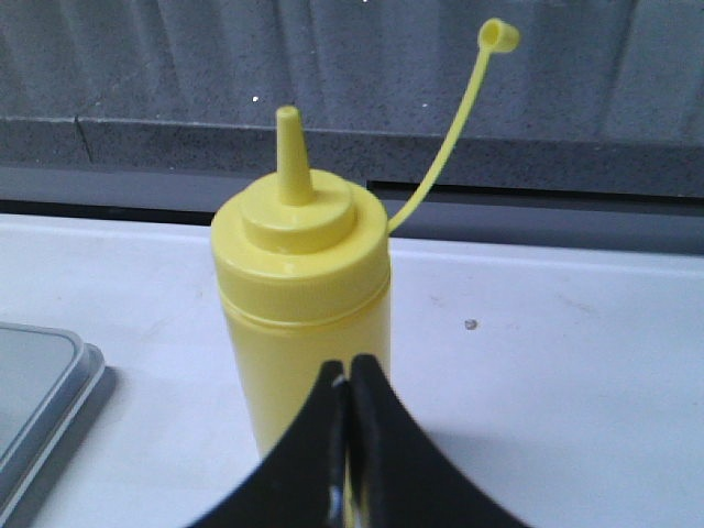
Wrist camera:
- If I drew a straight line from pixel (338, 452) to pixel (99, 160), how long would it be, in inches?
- About 17 in, straight-line.
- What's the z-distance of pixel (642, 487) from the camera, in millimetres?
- Roughly 275 mm.
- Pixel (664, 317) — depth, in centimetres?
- Approximately 37 cm.
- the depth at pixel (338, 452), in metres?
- About 0.08 m from the camera.
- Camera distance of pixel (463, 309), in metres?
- Looks like 0.38 m.
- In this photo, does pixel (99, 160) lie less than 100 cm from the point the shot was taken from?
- yes
